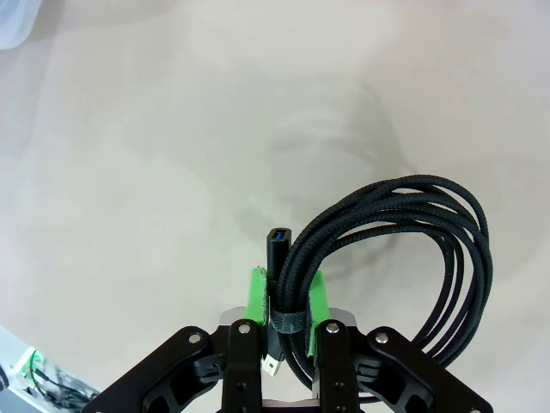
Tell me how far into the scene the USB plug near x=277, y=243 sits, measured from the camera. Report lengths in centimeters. About 13.6 cm.
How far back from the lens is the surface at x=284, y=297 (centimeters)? About 13.2 cm.
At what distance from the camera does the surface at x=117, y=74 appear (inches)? About 7.3 in.
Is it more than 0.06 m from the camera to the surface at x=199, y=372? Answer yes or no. Yes.
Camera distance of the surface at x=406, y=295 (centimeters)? About 22.1 cm.
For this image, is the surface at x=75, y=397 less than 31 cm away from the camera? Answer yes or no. No.
